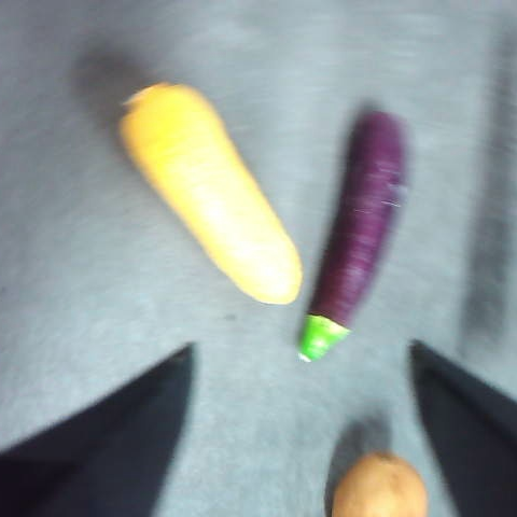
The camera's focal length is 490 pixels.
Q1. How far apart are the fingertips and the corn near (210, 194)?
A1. 14.3cm.

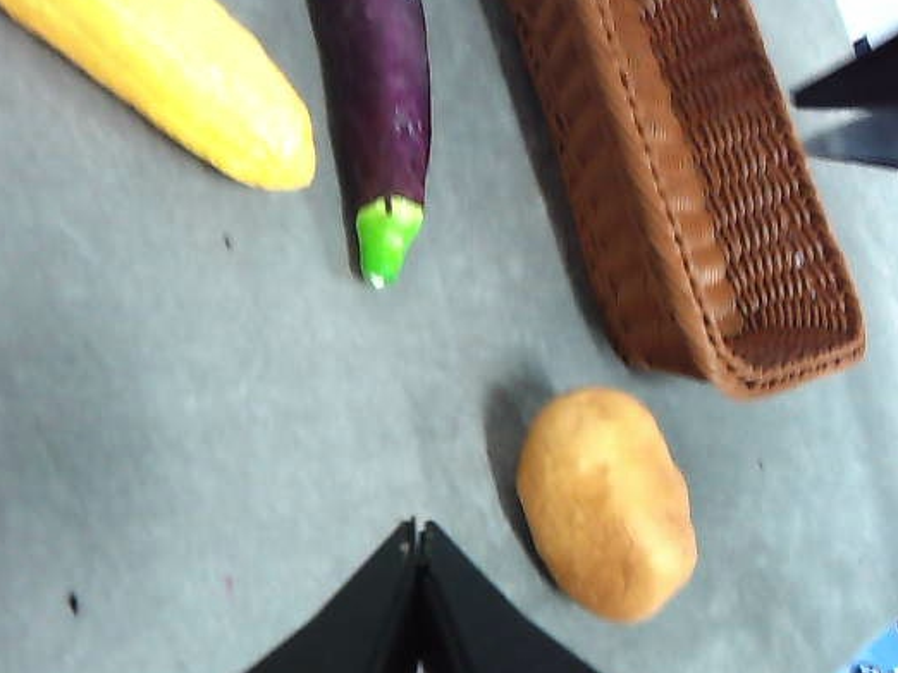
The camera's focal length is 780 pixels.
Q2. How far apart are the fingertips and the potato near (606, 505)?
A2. 16.0cm.

